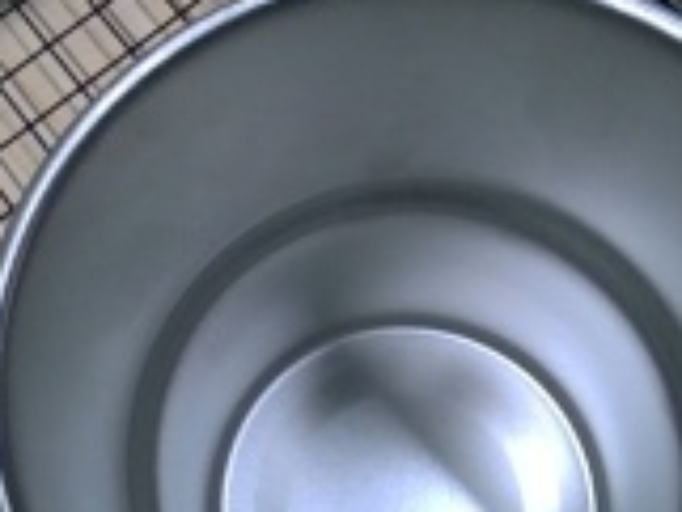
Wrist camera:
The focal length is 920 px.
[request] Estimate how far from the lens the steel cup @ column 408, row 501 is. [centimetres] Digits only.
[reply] 10.8
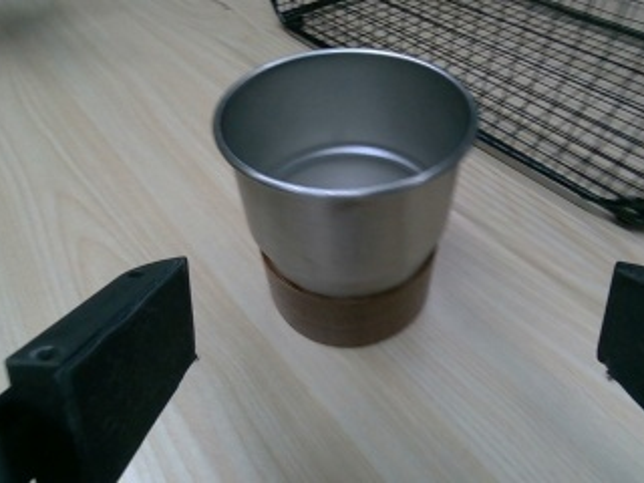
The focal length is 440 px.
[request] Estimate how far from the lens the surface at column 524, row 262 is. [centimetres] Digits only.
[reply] 19.2
